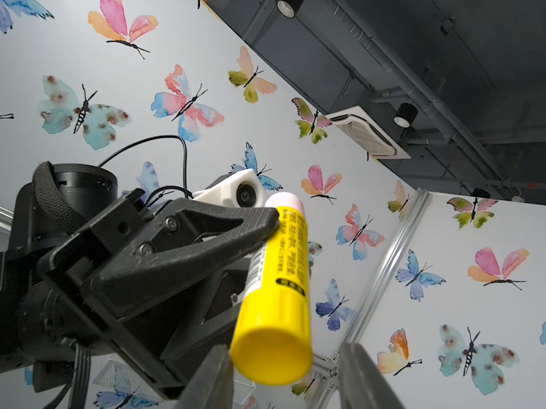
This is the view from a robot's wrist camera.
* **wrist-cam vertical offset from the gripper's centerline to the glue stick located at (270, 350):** Up: 0.016 meters
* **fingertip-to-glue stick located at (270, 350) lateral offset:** Left: 0.003 meters
